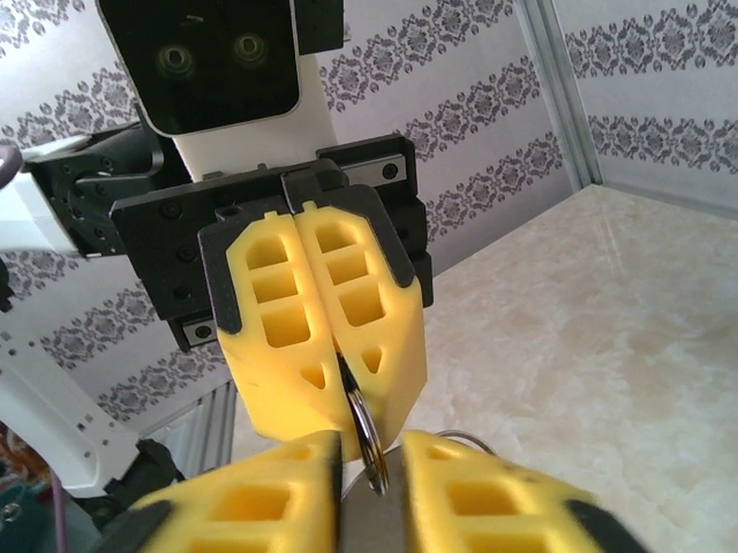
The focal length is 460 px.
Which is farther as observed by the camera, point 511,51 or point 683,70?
point 511,51

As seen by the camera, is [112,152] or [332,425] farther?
[112,152]

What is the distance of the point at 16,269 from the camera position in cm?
67.1

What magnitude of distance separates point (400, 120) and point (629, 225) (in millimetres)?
371

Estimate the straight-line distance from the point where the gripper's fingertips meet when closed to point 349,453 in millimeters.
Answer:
8

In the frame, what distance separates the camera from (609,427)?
1.309ft

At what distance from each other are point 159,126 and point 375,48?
0.630 m

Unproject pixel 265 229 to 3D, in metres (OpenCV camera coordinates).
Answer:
(-0.028, -0.014, 0.125)

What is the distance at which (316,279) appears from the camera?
0.379ft

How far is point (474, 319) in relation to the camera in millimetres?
624

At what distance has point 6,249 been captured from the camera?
27.8cm

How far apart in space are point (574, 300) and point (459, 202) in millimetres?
301

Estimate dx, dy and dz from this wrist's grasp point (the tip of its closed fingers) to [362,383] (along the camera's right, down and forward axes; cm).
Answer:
(-0.2, -1.3, 0.6)

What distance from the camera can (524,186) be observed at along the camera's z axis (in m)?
0.807

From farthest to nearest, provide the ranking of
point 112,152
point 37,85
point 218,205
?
point 37,85 → point 112,152 → point 218,205

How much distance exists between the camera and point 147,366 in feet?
2.529

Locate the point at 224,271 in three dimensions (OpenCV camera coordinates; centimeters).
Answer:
(-3.7, -0.3, 11.6)

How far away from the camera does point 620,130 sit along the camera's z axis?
2.263 feet

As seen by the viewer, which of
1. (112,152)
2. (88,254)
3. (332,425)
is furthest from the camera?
(88,254)

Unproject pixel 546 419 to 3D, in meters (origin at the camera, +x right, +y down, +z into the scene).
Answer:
(0.171, 0.135, 0.438)

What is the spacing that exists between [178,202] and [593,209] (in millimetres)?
704

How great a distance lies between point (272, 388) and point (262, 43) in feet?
0.291

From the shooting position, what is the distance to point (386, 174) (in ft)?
0.551

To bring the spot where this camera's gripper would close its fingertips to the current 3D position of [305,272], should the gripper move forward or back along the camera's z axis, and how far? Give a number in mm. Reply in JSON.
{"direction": "forward", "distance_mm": 23}

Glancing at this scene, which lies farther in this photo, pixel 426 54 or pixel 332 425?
pixel 426 54

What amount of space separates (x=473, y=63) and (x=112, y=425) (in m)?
0.700

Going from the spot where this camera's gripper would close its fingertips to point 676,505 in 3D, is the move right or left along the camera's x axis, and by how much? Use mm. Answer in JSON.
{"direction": "right", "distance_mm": 222}
